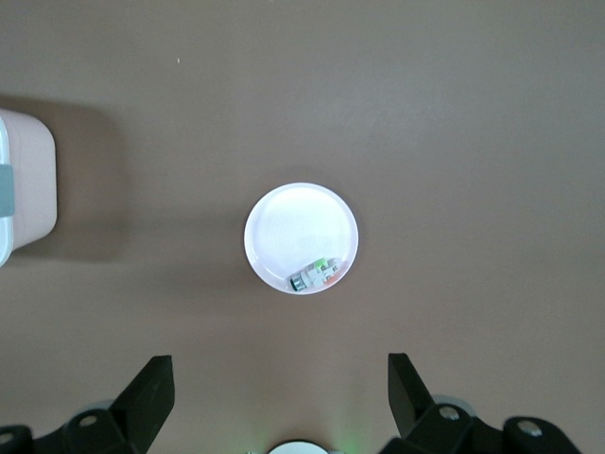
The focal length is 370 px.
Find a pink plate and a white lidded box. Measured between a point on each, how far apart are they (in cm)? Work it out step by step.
Pink plate: at (293, 222), depth ≈ 60.3 cm
White lidded box: at (24, 190), depth ≈ 49.2 cm
Gap across the image ≈ 36.5 cm
Depth gap = 60.3 - 49.2 = 11.1 cm
Straight-line distance = sqrt(gap across the image^2 + depth gap^2) = sqrt(36.5^2 + 11.1^2) = 38.2 cm
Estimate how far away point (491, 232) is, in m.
0.608
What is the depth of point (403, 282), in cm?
62.5
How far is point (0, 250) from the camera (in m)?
0.461
